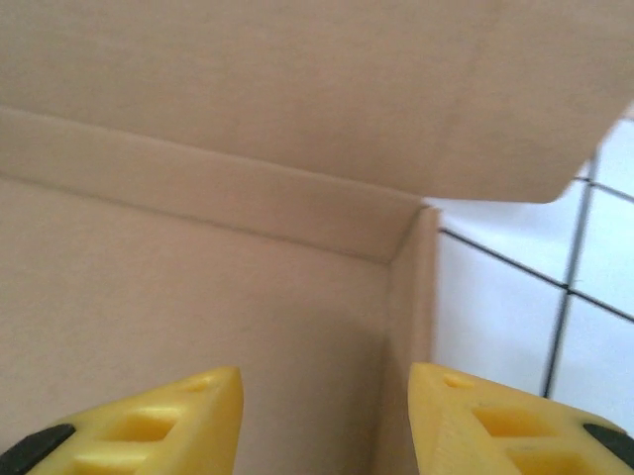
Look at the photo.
[request] How far into the scene is the spot at column 514, row 91, counting from the camera, in cm? Number only.
[reply] 12.4
[request] How far into the scene is the spot at column 427, row 368, counting from the camera, in cm? Number only.
[reply] 8.4
[request] How far into the scene is the spot at column 238, row 399, counting from the camera, in cm? Number only.
[reply] 9.2
[request] How far into the scene is the spot at column 615, row 259, counting from the camera, in cm? Number only.
[reply] 23.2
[request] How far into the scene is the spot at column 562, row 350, counting from the camera, in cm? Number only.
[reply] 19.5
[request] How far into the scene is the spot at column 145, row 225, counting from the camera, in cm? Number only.
[reply] 22.0
